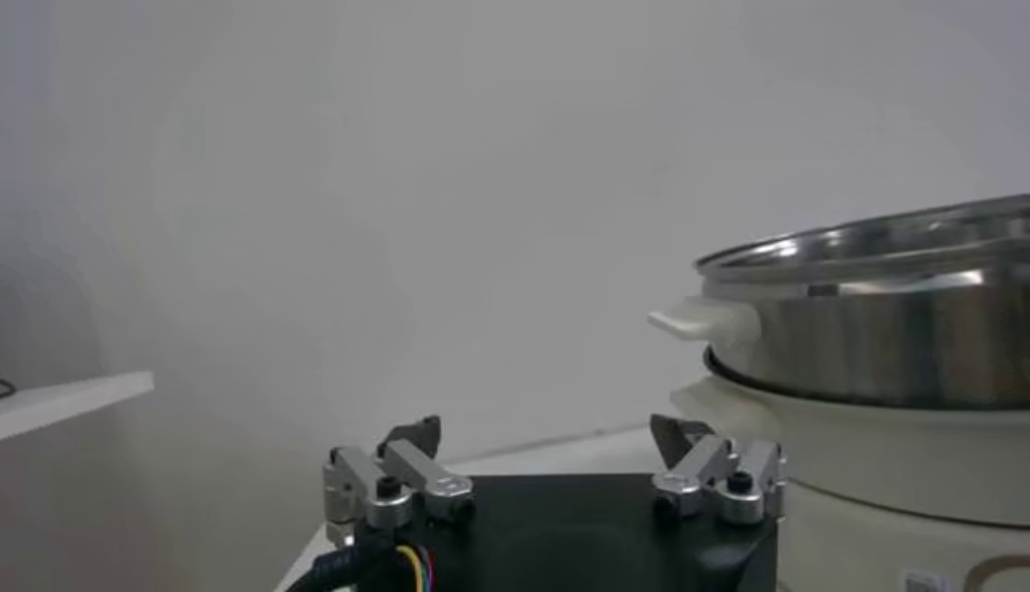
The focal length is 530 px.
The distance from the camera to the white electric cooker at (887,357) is 25 cm.
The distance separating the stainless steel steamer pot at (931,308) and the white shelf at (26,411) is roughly 59 cm.
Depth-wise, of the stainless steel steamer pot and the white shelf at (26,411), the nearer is the stainless steel steamer pot.
